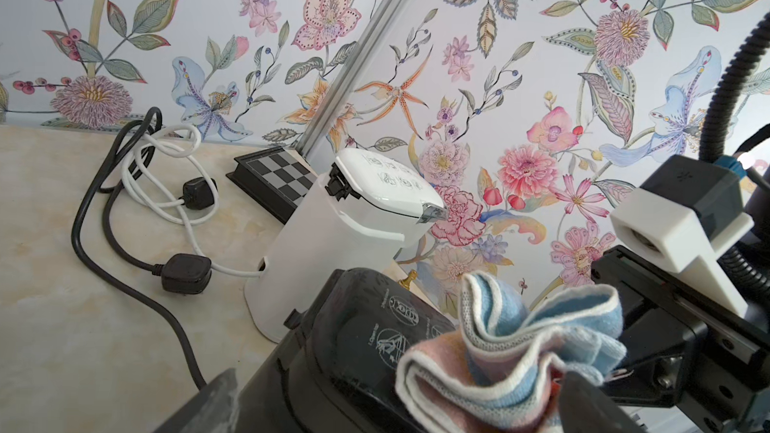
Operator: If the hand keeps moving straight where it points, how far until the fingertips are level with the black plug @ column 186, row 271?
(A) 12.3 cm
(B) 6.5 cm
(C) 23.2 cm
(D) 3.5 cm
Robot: C
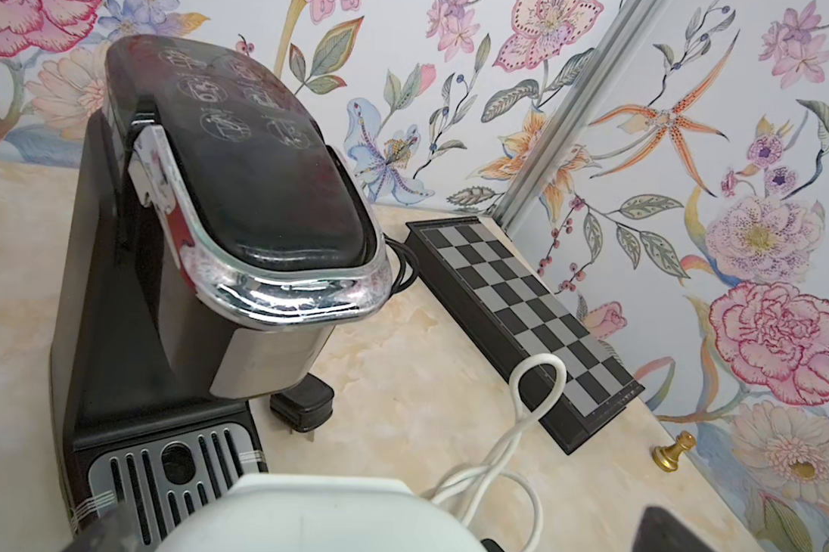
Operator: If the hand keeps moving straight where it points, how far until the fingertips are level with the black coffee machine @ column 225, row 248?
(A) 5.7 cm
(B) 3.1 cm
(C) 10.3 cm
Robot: C
